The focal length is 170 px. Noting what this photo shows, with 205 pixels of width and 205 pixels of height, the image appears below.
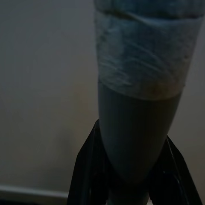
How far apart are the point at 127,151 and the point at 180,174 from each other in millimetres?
22

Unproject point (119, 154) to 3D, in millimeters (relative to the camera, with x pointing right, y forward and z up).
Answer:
(6, 62, -19)

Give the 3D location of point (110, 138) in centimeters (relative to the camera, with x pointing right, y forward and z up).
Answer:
(0.3, 6.2, -1.3)

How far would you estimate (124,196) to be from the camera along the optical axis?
0.073 m

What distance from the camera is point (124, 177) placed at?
0.219 ft

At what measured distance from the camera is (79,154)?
7.1cm

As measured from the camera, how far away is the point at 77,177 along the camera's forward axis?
0.205ft

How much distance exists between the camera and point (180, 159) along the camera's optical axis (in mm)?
67

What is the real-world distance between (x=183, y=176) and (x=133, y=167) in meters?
0.018

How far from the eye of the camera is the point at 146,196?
0.261 feet

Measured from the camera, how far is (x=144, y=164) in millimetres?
64

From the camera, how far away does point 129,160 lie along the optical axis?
6.2 centimetres

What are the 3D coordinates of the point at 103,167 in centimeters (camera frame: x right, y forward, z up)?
(0.0, 6.2, -2.3)

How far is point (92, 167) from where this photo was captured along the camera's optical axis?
0.062 meters
